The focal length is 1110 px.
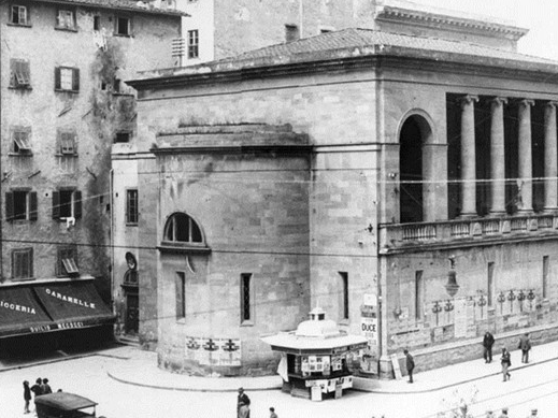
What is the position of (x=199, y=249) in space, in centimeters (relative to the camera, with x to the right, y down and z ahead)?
(-297, 153, 4144)

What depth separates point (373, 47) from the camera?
134 feet

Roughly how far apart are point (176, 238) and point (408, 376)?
33.6 ft

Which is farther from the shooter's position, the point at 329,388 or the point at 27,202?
the point at 27,202

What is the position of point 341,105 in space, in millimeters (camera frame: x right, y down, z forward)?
(2366, -3916, 42225)

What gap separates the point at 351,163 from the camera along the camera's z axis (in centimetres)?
4192

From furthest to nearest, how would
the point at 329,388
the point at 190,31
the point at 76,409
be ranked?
1. the point at 190,31
2. the point at 329,388
3. the point at 76,409

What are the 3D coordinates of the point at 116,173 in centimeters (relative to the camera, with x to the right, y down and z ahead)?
(-755, -165, 5151)

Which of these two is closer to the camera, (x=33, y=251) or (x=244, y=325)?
(x=244, y=325)

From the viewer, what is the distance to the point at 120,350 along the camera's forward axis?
49845mm

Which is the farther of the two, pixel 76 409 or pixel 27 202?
pixel 27 202

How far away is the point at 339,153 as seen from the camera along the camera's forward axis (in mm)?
42261

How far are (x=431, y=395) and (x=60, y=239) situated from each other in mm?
19616

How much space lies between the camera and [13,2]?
4784 cm

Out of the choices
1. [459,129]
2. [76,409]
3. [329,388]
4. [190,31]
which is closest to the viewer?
[76,409]

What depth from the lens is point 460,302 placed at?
44785mm

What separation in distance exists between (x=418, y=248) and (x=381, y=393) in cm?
631

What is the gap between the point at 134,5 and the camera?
5267 cm

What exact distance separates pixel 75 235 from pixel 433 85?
17.7 m

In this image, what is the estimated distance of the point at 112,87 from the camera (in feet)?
171

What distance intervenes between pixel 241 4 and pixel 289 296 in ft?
75.6

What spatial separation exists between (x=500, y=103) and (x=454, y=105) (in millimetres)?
2369

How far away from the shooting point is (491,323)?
4651 centimetres
